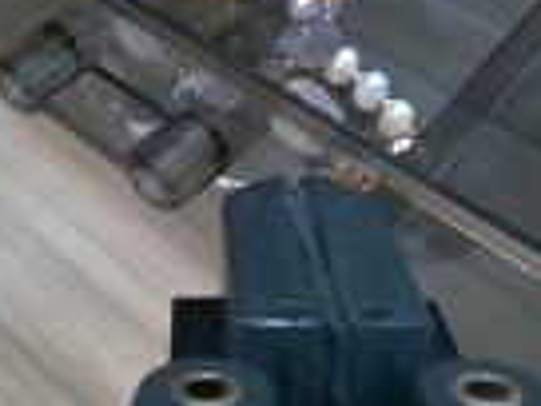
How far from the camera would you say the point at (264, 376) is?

2.9 inches.

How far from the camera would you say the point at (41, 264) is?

7.9 inches.

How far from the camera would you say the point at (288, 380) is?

3.1 inches.

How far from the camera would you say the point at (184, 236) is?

8.3 inches.

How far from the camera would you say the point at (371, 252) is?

3.4 inches.

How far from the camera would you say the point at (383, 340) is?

3.0 inches.

